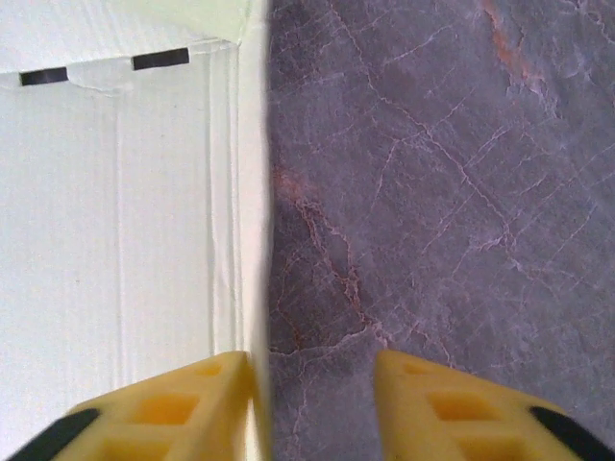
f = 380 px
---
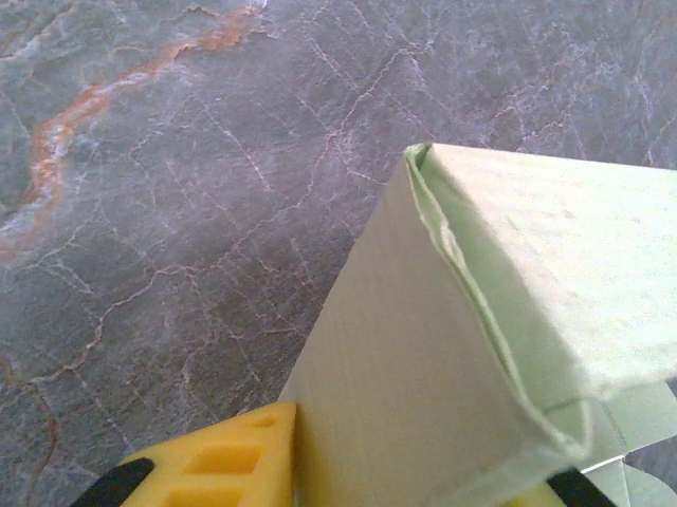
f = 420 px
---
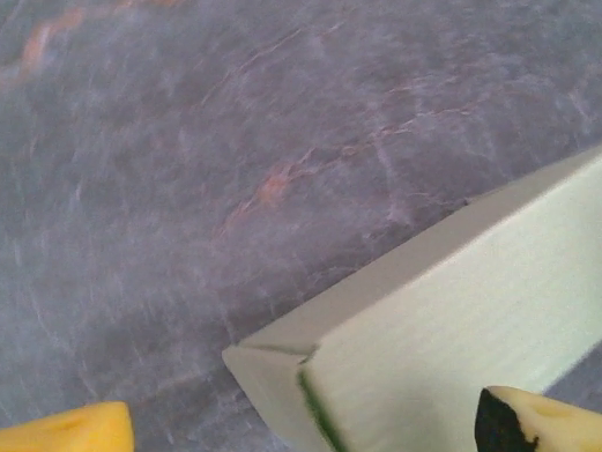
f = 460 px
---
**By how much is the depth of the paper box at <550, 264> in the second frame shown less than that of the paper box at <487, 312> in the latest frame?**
5.5 centimeters.

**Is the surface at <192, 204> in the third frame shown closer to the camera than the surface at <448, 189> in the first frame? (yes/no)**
No.

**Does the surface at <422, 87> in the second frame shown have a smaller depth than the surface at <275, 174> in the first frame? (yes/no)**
No.

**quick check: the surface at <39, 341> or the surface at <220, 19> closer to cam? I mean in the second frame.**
The surface at <39, 341>.

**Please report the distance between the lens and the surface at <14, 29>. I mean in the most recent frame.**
18.6 centimeters.

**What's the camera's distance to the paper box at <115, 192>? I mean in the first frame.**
13.5 centimeters.

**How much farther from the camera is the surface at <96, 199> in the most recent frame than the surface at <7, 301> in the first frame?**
5.1 centimeters.

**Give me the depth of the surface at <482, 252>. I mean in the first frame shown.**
14.4 centimeters.

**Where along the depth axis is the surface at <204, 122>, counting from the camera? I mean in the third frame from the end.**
13.7 centimeters.

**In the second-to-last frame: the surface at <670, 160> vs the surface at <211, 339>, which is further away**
The surface at <670, 160>.

